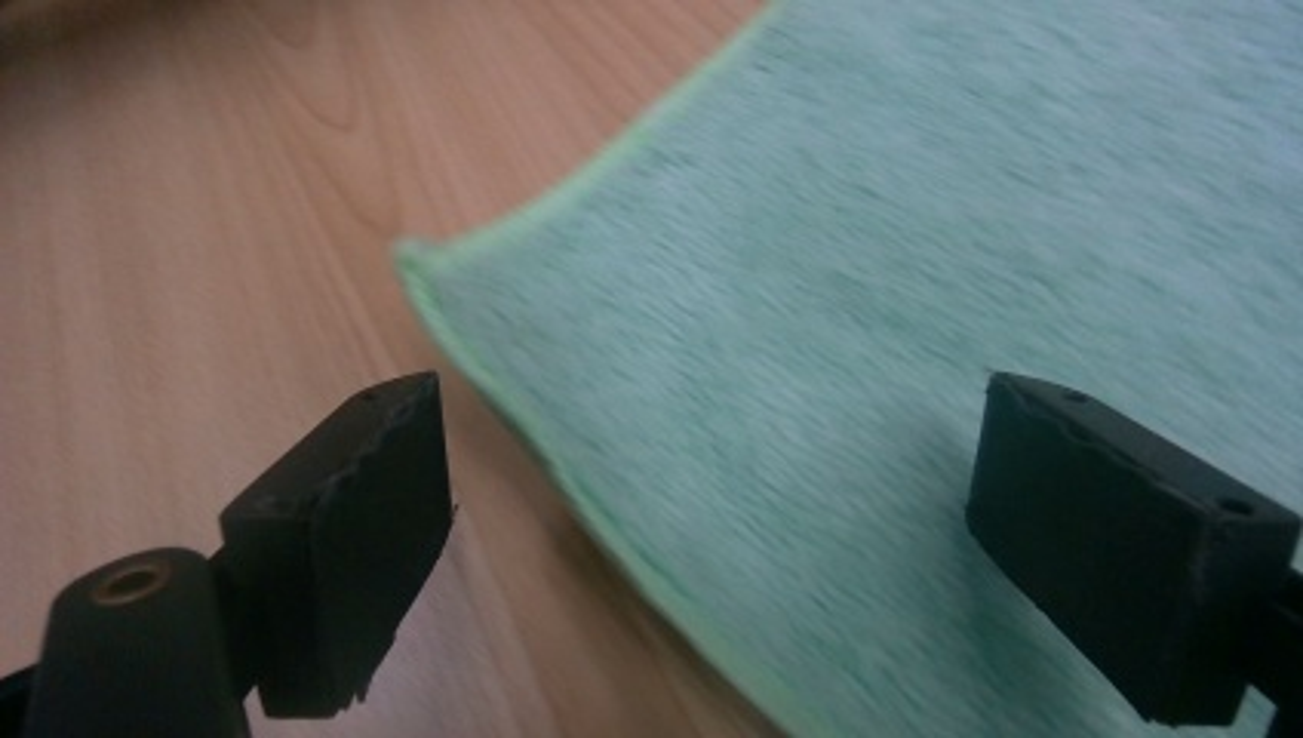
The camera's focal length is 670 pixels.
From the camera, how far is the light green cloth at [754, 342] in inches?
About 5.1 inches.
